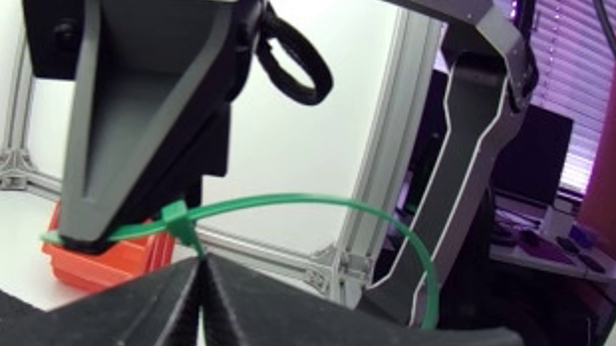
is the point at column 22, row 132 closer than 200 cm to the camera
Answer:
Yes.
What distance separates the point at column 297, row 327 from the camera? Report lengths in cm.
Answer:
Relative to the camera, the point at column 297, row 327 sits at a depth of 5.5 cm.
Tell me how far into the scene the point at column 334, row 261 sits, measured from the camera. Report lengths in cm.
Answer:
The z-distance from the camera to the point at column 334, row 261 is 81.6 cm.
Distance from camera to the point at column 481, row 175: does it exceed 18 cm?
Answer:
Yes.
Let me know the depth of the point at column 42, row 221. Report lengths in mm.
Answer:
From the lens, the point at column 42, row 221 is about 709 mm away.
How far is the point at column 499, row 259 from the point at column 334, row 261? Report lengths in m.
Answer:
The point at column 499, row 259 and the point at column 334, row 261 are 0.791 m apart.
